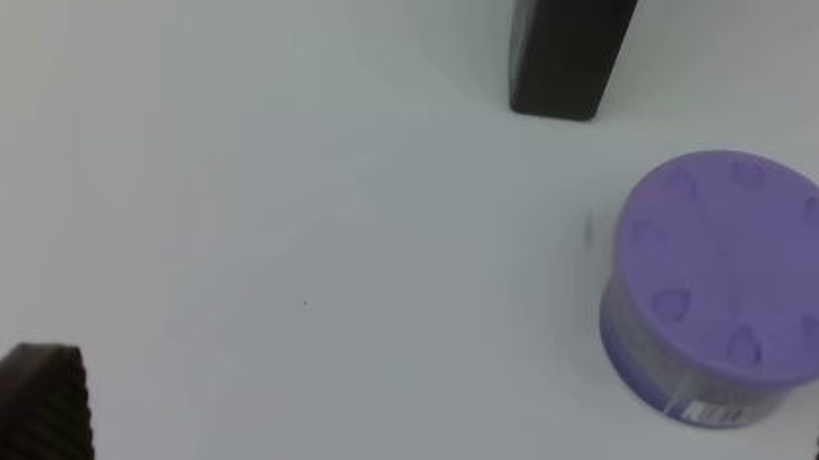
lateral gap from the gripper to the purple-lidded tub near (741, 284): right by 9.0cm
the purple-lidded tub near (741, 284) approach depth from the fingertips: 19.3cm
